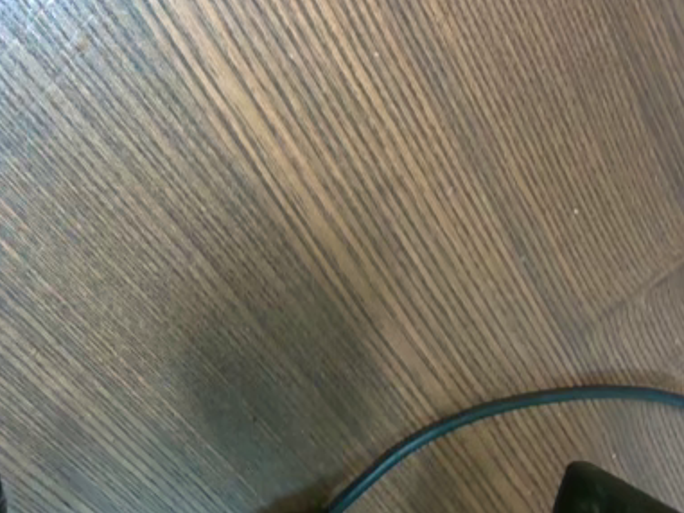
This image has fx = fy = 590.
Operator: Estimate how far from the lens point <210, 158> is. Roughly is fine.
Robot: 137mm.
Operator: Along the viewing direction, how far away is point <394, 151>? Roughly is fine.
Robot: 152mm.
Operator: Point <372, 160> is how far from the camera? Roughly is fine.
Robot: 150mm.
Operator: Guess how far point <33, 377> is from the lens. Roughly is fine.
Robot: 133mm.
